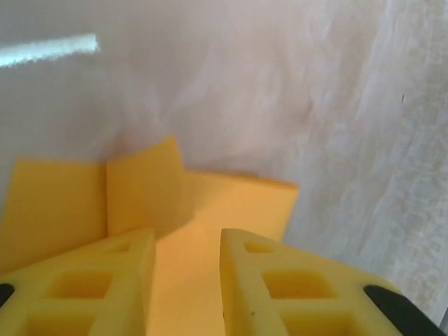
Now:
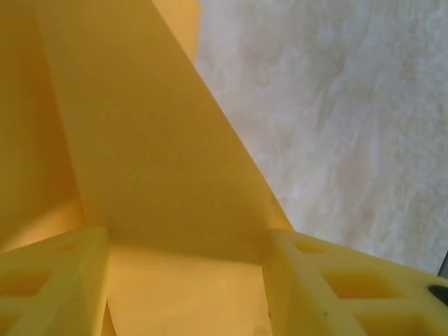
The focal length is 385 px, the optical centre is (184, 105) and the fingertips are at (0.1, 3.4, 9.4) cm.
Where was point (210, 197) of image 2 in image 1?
out of view
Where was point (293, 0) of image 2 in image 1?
[359, 139]
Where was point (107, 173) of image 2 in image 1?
out of view
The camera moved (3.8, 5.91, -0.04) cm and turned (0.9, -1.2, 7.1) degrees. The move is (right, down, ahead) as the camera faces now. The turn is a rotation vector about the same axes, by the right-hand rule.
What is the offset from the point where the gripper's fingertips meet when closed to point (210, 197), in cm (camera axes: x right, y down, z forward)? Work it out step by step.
In image 1: out of view, so can't triangulate
Depth ≈ 9.2 cm
Right of the camera = (x - centre x) * depth / focal length = (210 - 184) * 9.2 / 385 = 0.6 cm
Down from the camera = (y - centre y) * depth / focal length = (197 - 105) * 9.2 / 385 = 2.2 cm
Offset = (right, down, depth) - fingertips = (0.6, 2.2, 9.2) - (0.1, 3.4, 9.4) = (0.5, -1.2, -0.2) cm
Would the fingertips close on that exact spot? maybe
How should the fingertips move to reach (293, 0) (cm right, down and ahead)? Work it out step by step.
In image 1: (359, 139)
Lens distortion: small
Without the rotation = (359, 139) rotated by (-0.9, 1.2, -7.1) degrees = (372, 123)
Parallax in y = 123 - 0 = 123 px
Pixels from centre = 123 - 105 = 18 px
Depth = (focal length * move down - pixels from centre * move ahead) / parallax = (385 * 5.91 - 18 * (-0.04)) / 123 = (2275.35 - (-0.72)) / 123 = 2276.07 / 123 = 18.5 cm
Right of the camera = (x - centre x) * depth / focal length = (293 - 184) * 18.5 / 385 = 5.2 cm
Down from the camera = (y - centre y) * depth / focal length = (0 - 105) * 18.5 / 385 = -5.0 cm
Offset = (right, down, depth) - fingertips = (5.2, -5.0, 18.5) - (0.1, 3.4, 9.4) = (5.1, -8.4, 9.1) cm
Would the fingertips close on that exact spot? no
